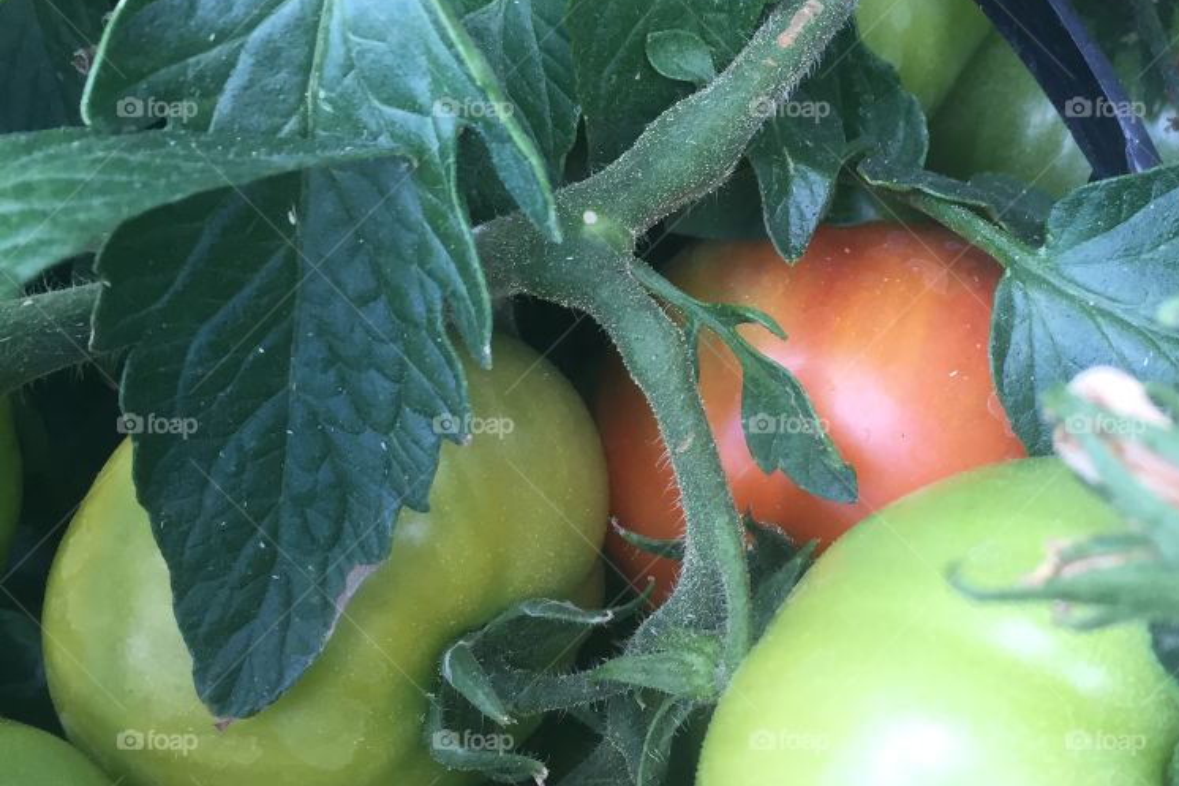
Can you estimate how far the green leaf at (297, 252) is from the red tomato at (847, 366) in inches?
3.3 in
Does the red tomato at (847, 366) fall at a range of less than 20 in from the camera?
yes
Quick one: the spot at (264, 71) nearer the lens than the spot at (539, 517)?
yes
